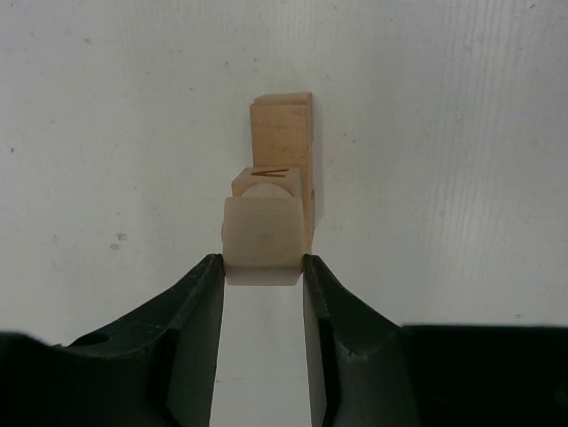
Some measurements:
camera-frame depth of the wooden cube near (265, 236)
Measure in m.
0.151 m
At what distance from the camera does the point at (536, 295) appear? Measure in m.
0.261 m
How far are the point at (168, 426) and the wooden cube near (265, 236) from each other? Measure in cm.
8.3 cm
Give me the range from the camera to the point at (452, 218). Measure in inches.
9.9 in
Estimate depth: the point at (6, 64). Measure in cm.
25.9 cm
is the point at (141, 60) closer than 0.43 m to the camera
yep
